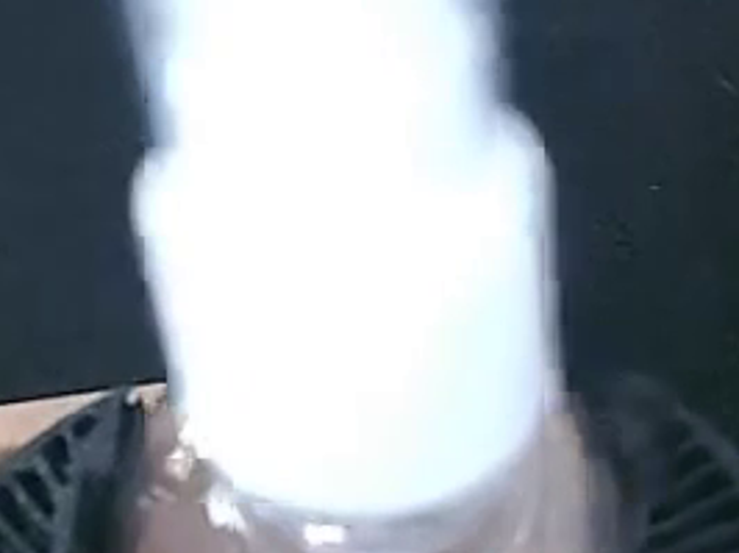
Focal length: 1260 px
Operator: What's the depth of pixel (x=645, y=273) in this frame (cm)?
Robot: 24.1 centimeters.
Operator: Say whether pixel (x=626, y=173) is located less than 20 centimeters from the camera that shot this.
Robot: No.
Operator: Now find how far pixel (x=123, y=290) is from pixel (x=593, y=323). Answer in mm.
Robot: 87 millimeters.
